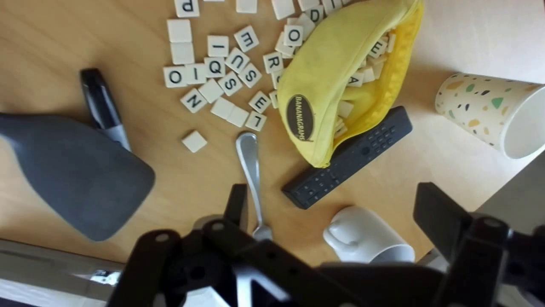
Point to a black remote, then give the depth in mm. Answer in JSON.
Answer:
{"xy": [346, 157], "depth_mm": 379}

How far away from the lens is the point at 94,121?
0.27 m

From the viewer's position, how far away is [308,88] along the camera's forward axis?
31.1 centimetres

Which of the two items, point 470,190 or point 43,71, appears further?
point 470,190

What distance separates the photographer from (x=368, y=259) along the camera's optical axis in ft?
1.24

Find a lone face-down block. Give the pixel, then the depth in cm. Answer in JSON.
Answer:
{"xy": [194, 141], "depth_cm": 32.4}

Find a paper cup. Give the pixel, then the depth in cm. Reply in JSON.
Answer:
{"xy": [477, 110], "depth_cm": 35.5}

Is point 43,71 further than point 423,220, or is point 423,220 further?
point 43,71

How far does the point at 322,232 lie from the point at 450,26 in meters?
0.31

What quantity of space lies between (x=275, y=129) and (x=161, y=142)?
12.2 cm

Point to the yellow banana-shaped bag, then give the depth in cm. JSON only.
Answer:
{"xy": [316, 80], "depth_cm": 30.7}

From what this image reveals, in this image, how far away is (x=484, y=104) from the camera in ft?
1.14

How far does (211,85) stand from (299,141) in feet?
0.36

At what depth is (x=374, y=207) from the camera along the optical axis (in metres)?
0.47

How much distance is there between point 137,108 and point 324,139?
0.19 m

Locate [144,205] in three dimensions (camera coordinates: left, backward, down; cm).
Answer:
(14.2, -34.3, 5.5)

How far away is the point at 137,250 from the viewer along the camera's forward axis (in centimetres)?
10.0

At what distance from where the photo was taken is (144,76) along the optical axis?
0.927 feet

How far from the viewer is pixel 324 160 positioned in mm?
351

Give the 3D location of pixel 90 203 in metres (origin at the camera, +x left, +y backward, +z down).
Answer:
(0.161, -0.274, 0.042)

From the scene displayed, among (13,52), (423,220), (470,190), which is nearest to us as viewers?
(423,220)
